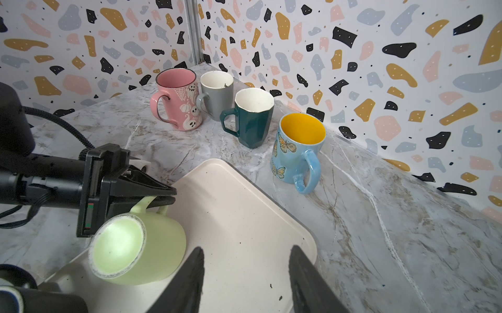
[request] Which side should I shove the pale green mug at [138, 244] from, right or left, so it slides out of the frame across the more distant side edge?
[reply] left
[request] Turn the picture a full 360 degrees. Is the teal cup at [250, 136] now to the left or right of the pale green mug at [138, 244]?
[reply] right
[request] From the camera's view, to sweep the handle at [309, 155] away from the gripper, do you sweep to the right?
[reply] yes
[request] Assuming the lens faces south, is the pink mug at [176, 80] west or east of the handle?
[reply] east
[request] If you rotated this photo by 180 degrees, would the teal cup be the higher of the two, compared with the pale green mug at [138, 244]?
[reply] no
